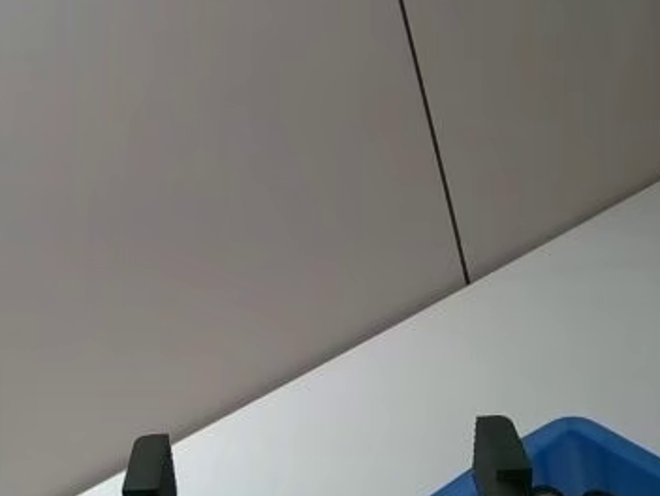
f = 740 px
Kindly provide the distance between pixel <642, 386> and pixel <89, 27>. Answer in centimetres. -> 41.8
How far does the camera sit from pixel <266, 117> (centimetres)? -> 53.5
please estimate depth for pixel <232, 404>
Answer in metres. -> 0.564
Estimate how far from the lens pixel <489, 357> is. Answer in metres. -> 0.549
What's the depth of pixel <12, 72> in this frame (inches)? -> 17.6
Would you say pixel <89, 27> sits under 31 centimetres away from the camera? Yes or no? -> no
